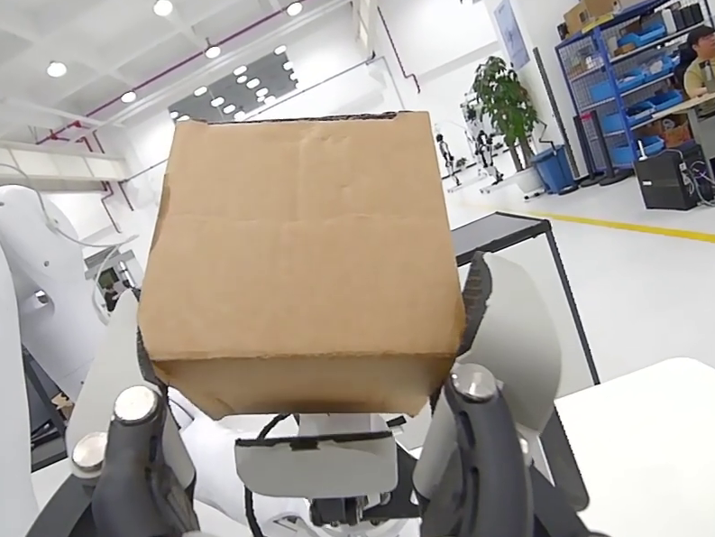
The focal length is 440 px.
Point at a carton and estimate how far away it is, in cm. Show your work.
Pixel: (299, 262)
Endpoints: (145, 277), (455, 260)
Apparent span = √((455 - 145)² + (277 - 260)²) = 310 px
True span ≈ 7.3 cm
Depth = focal length · true span / apparent span = 440 · 7.3 / 310 = 10.4 cm
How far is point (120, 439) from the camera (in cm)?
8.1
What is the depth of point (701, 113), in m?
2.992
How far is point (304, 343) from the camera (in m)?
0.093
